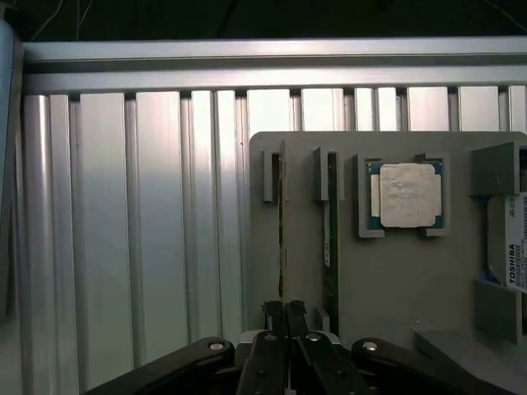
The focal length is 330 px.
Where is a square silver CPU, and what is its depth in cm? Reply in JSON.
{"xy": [406, 195], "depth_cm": 21.8}
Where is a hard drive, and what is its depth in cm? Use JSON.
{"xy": [512, 250], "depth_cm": 20.5}
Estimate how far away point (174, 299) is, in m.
0.23
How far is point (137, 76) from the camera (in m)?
0.23
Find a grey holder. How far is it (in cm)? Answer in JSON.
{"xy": [396, 281], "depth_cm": 23.1}
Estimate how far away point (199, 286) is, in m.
0.23
